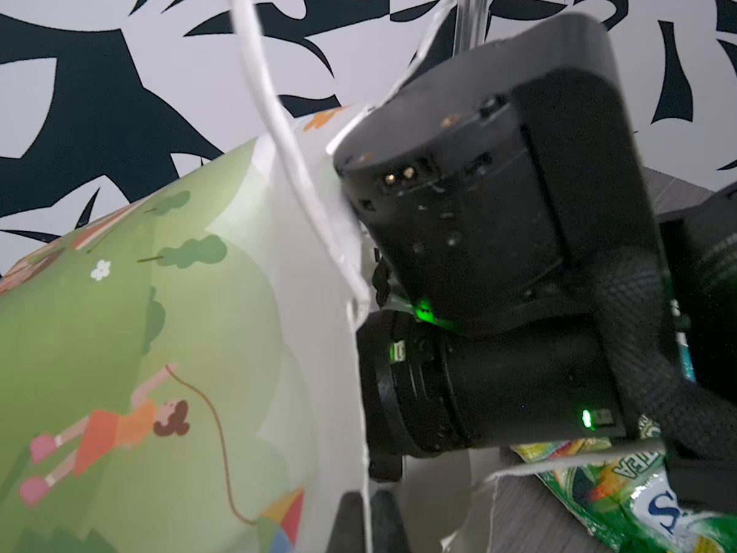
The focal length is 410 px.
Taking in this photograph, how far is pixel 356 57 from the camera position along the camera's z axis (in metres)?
0.541

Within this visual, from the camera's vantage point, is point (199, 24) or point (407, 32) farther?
point (407, 32)

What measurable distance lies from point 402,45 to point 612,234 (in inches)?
22.58

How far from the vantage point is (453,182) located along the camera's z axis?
89 millimetres

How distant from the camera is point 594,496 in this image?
0.231 metres

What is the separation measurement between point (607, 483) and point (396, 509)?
20.4 cm

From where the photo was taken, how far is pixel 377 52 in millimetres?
561

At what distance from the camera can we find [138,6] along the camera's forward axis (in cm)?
35.8

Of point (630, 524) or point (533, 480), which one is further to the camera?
point (533, 480)

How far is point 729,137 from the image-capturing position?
49.0cm

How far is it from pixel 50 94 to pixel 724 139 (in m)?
0.703

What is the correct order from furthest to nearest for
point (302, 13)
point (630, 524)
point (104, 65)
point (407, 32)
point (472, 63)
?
1. point (407, 32)
2. point (302, 13)
3. point (104, 65)
4. point (630, 524)
5. point (472, 63)

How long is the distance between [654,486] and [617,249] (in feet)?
0.648

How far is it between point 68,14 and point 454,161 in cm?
39.4

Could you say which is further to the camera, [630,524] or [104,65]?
[104,65]

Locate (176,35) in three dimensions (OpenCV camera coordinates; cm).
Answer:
(-18.0, -21.1, 38.9)

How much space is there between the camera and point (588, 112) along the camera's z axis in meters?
0.080

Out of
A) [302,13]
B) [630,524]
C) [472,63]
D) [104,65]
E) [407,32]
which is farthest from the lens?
[407,32]

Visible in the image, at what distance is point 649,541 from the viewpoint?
8.44 inches

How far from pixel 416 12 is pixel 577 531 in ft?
1.945

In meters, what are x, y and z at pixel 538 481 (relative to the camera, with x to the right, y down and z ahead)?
(0.108, 0.121, 0.260)

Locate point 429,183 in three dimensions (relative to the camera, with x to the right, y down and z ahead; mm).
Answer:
(13, -19, 90)

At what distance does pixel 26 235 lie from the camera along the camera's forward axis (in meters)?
0.370
